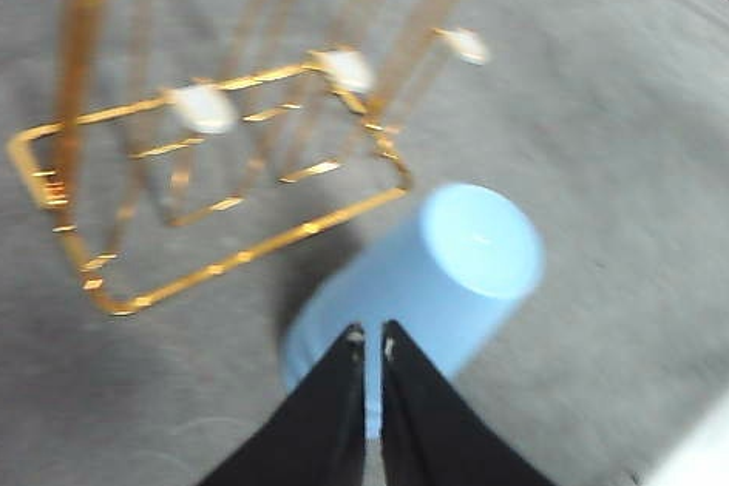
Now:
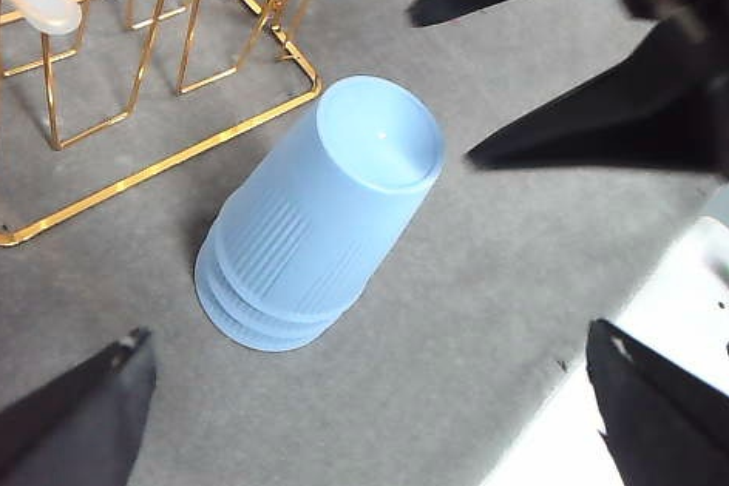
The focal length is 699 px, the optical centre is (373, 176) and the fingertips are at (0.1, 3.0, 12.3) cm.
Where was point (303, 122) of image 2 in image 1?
[407, 221]
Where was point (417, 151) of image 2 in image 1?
[514, 258]
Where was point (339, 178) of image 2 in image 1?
[438, 276]
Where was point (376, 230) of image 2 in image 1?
[468, 329]
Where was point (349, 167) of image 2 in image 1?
[450, 268]
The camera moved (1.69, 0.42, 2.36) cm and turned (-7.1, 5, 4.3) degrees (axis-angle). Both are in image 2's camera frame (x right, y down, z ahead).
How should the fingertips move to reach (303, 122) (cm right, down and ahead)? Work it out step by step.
Same point in image 1: (407, 221)
Lens distortion: small
Without the rotation = (407, 221) rotated by (7.1, -5, -4.3) degrees = (346, 134)
Disparity in x = 346 - 303 = 43 px
Pixels from centre = 346 - 373 = -27 px
Depth = (focal length * move right - pixels from centre * move ahead) / disparity = (699 * 1.69 - (-27) * 2.36) / 43 = (1181.31 - (-63.72)) / 43 = 1245.03 / 43 = 29.0 cm
Right of the camera = (x - centre x) * depth / focal length = (303 - 373) * 29.0 / 699 = -2.9 cm
Down from the camera = (y - centre y) * depth / focal length = (122 - 176) * 29.0 / 699 = -2.2 cm
From the fingertips = (right, down, depth) - fingertips = (-2.9, -2.2, 29.0) - (0.1, 3.0, 12.3) = (-3.0, -5.2, 16.7) cm
Would closing now pinch that exact spot? no
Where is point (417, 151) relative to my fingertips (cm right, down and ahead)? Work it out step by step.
Same point in image 1: (514, 258)
Lens distortion: small
Without the rotation = (514, 258) rotated by (7.1, -5, -4.3) degrees = (453, 162)
Disparity in x = 453 - 417 = 36 px
Pixels from centre = 453 - 373 = 80 px
Depth = (focal length * move right - pixels from centre * move ahead) / disparity = (699 * 1.69 - 80 * 2.36) / 36 = (1181.31 - 188.8) / 36 = 992.51 / 36 = 27.6 cm
Right of the camera = (x - centre x) * depth / focal length = (417 - 373) * 27.6 / 699 = 1.7 cm
Down from the camera = (y - centre y) * depth / focal length = (151 - 176) * 27.6 / 699 = -1.0 cm
From the fingertips = (right, down, depth) - fingertips = (1.7, -1.0, 27.6) - (0.1, 3.0, 12.3) = (1.6, -4.0, 15.3) cm
Would closing now pinch that exact spot? no
